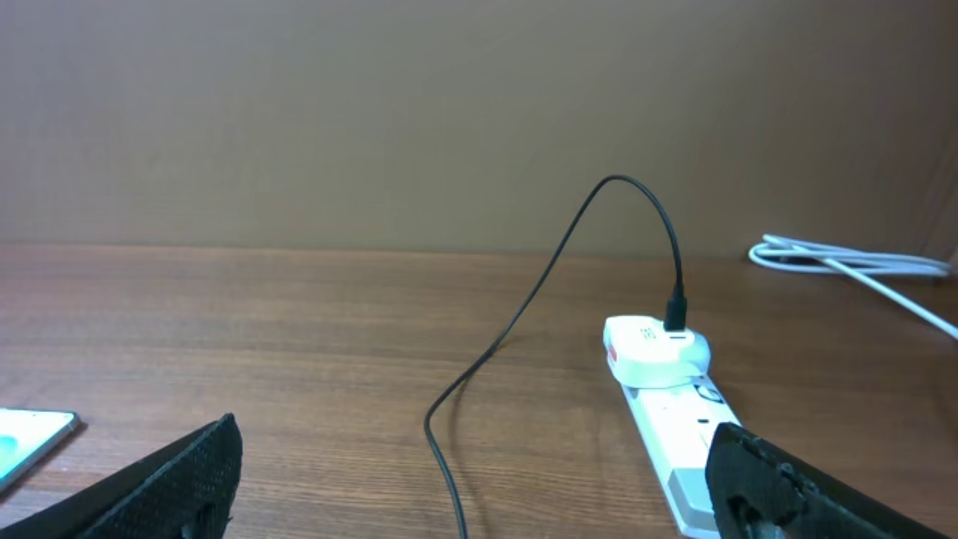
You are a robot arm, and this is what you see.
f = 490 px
1. Approach-axis distance from fingertips to the phone, please. [centimeters]
19.4 centimeters.
2. Would lining up on the phone mean heading right? (yes/no)
No.
